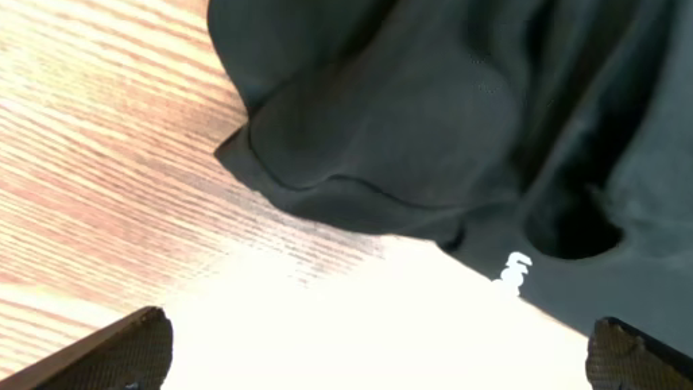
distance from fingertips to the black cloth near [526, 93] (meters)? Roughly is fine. 0.14 metres
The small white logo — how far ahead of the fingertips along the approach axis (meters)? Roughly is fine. 0.10 metres
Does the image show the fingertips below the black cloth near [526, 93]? yes
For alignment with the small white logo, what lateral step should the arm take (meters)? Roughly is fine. right by 0.07 metres
